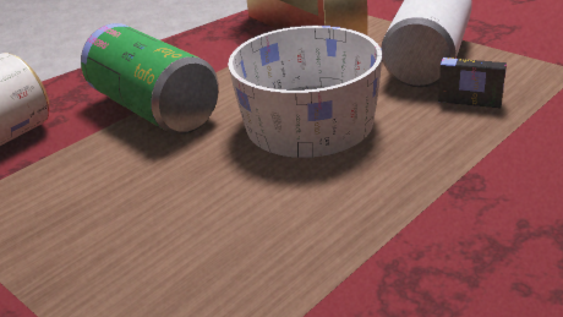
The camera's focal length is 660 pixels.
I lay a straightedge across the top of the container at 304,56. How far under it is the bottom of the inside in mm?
Approximately 53 millimetres
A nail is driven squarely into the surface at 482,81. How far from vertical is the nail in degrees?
Approximately 90 degrees
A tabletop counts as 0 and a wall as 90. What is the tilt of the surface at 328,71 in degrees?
Approximately 82 degrees
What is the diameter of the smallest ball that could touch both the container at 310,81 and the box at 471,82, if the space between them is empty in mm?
Approximately 55 millimetres
